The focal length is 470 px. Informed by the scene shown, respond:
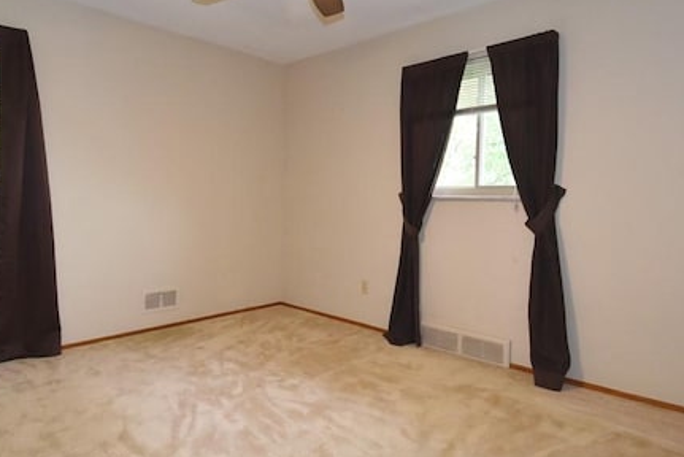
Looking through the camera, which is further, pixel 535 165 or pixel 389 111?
pixel 389 111

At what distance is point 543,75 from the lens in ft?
10.7

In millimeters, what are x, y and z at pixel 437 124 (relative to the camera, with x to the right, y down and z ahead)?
(718, -819, 3762)

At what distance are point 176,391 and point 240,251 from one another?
203 centimetres

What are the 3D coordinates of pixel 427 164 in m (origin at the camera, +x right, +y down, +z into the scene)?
(0.65, -0.52, 3.82)

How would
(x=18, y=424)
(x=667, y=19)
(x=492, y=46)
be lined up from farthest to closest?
(x=492, y=46)
(x=667, y=19)
(x=18, y=424)

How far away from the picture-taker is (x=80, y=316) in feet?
11.4

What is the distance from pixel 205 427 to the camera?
2.41 m

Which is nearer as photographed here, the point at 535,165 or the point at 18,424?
the point at 18,424

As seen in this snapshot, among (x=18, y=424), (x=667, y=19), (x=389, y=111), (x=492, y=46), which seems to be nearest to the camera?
(x=18, y=424)

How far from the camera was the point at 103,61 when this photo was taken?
137 inches

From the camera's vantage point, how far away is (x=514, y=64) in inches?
133

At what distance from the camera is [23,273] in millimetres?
3087

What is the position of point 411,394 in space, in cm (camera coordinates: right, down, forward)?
(39, 98, 299)

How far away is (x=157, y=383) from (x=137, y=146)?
194 cm

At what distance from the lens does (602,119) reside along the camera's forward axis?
3.13 metres

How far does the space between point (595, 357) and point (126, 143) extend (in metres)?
3.67

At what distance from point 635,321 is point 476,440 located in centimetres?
133

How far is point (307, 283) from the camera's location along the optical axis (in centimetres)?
491

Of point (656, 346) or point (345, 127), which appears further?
point (345, 127)

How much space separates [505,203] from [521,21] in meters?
1.28

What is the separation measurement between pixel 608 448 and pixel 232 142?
3610 mm

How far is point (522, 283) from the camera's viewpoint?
3.49 meters
